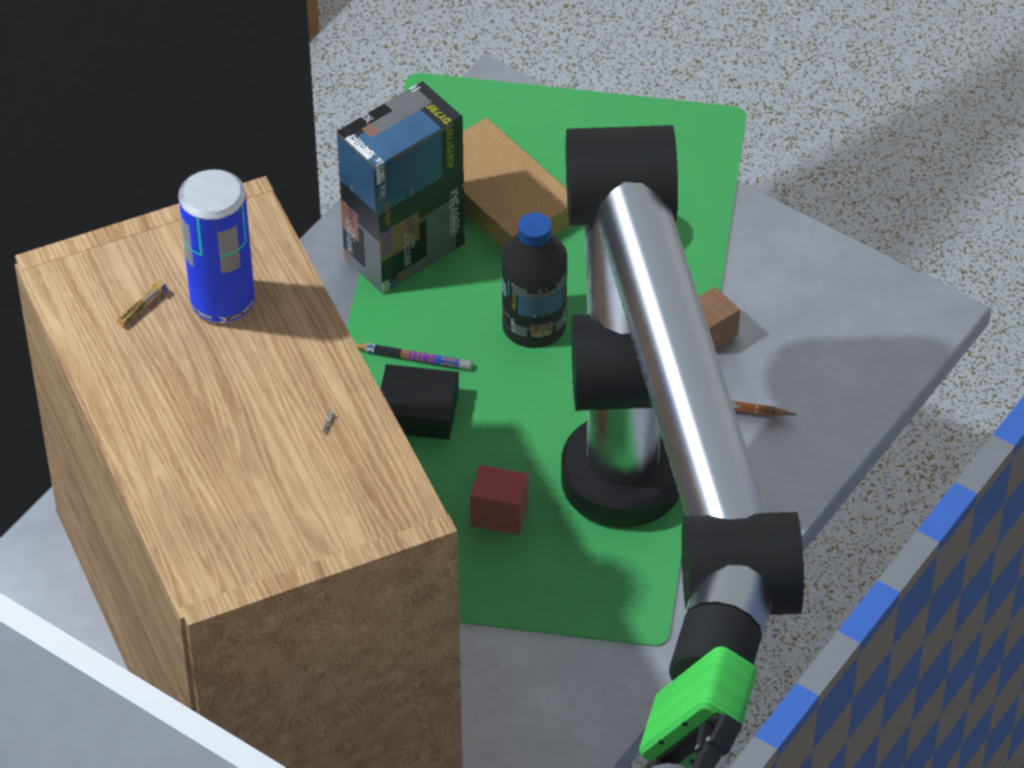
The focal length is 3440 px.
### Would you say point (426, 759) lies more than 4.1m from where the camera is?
nope

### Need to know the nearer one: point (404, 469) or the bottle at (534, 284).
point (404, 469)

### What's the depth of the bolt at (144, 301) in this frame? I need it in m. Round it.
2.8m

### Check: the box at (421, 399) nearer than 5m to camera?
yep

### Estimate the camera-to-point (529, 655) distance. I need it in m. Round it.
3.0m

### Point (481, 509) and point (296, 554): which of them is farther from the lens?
point (481, 509)

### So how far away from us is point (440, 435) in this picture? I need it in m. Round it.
3.2m

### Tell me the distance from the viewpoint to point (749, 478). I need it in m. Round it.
2.8m

